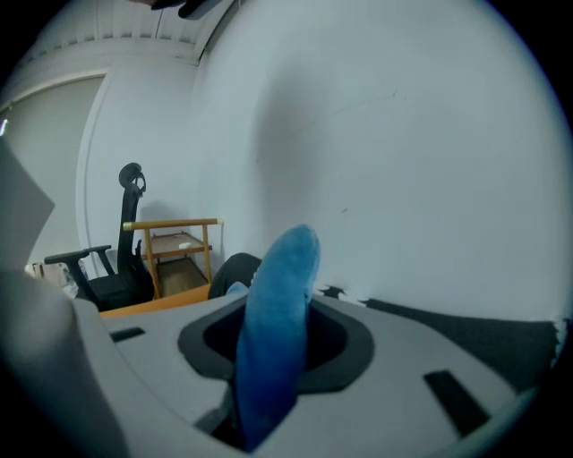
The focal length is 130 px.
Prompt: Depth of the surface at (298, 223) from the viewer (mm)? Number only.
Response: 279

Prompt: From the surface at (298, 223), how far is the surface at (348, 283) (mm)? Number only.
Response: 150

Prompt: I'd like to know which is nearer the camera: the surface at (371, 247) or the surface at (200, 210).
Response: surface at (371, 247)

Prompt: camera to the surface at (266, 207) distance pls
In mm, please. Number only.
Response: 349

Prompt: How far does the camera sit from the surface at (348, 283) (mm)? Number only.
Response: 211

Prompt: The surface at (355, 292) is how far from the camera (mm)? Number only.
Response: 202

Prompt: How far is the surface at (377, 297) from where the picture was taken (mm)? Number only.
Response: 177

Prompt: Please give distance of the surface at (266, 207) from the surface at (377, 297). In mm, please. Number only.
Response: 306

